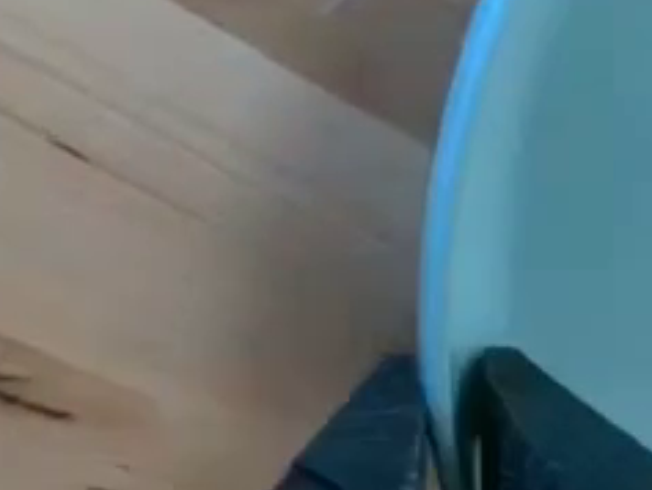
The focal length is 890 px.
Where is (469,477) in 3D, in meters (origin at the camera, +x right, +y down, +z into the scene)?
(0.016, 0.025, 0.096)

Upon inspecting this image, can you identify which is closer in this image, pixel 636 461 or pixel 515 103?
pixel 636 461

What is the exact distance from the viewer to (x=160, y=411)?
0.115 meters

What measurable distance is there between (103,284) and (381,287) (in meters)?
0.034

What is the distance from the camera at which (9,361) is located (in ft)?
0.363

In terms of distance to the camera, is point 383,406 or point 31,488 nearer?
point 383,406

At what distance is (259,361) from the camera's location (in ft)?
0.372

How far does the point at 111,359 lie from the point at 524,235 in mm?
53

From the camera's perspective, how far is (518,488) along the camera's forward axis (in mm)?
78

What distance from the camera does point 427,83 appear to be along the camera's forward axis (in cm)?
10.1

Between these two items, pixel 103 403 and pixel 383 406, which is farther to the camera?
pixel 103 403

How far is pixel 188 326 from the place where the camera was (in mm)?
111

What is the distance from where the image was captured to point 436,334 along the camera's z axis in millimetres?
103

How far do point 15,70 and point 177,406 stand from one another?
0.046 metres

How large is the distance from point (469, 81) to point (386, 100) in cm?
1.0

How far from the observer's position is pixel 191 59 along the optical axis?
0.098 metres

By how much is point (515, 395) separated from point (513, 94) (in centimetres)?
3.3

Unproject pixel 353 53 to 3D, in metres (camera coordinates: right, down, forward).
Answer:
(0.003, -0.021, 0.099)

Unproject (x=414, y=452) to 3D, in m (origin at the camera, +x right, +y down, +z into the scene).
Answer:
(0.008, 0.018, 0.077)

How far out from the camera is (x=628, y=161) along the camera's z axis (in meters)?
0.103

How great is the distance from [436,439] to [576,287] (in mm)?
28
